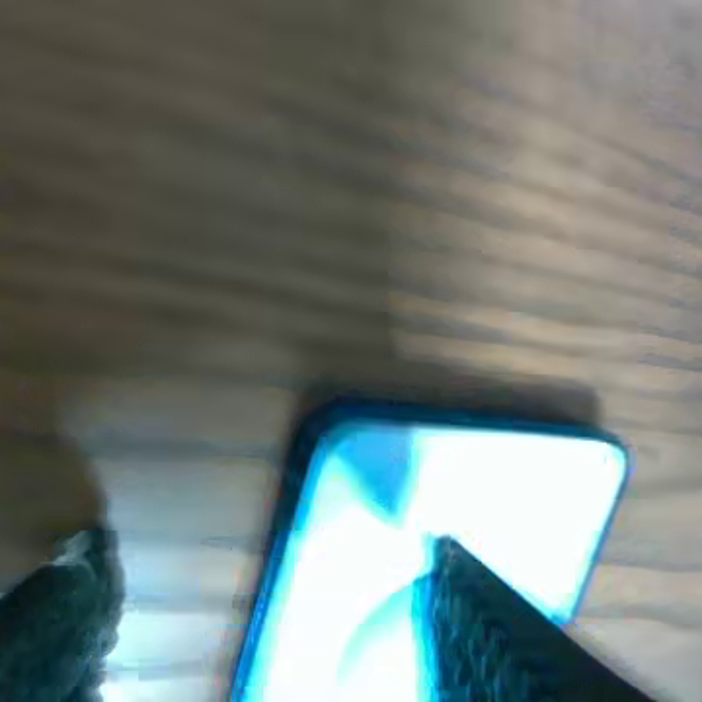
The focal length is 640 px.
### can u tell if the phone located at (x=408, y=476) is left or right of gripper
My answer: right.

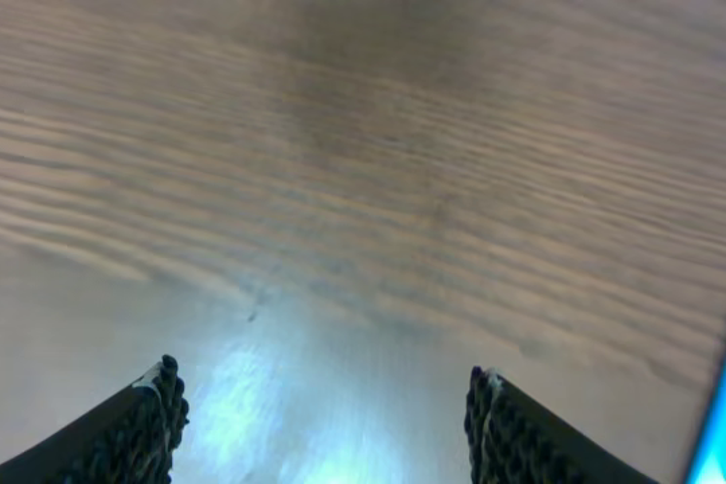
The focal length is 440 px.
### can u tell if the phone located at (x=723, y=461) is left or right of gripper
My answer: right.

